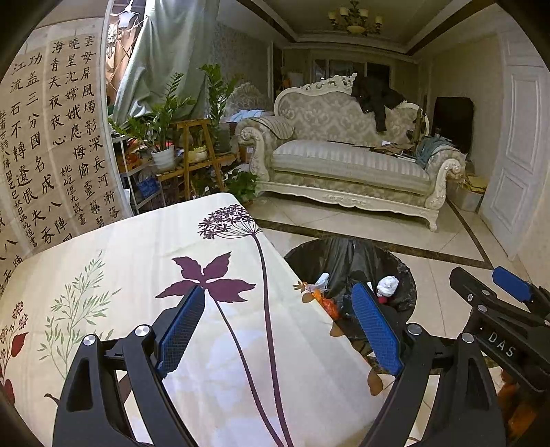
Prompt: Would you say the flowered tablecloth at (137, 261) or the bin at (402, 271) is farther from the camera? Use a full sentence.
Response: Comparing how far the flowered tablecloth at (137, 261) and the bin at (402, 271) are from the camera, the farther is the bin.

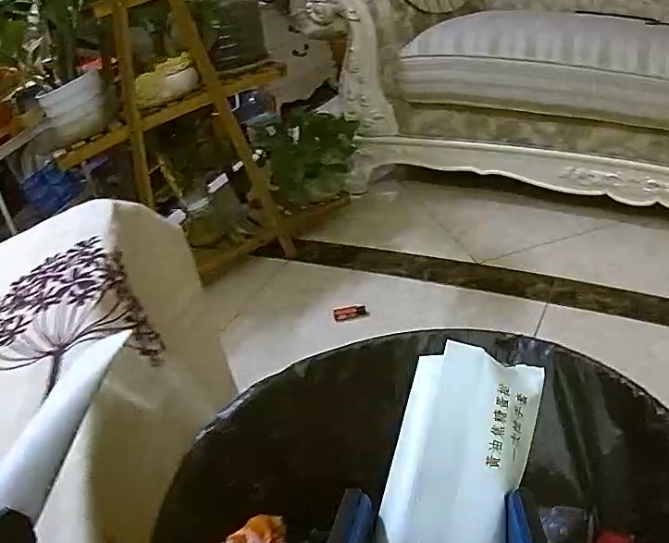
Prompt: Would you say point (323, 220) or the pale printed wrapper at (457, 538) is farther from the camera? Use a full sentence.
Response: Comparing how far point (323, 220) and the pale printed wrapper at (457, 538) are from the camera, the farther is point (323, 220).

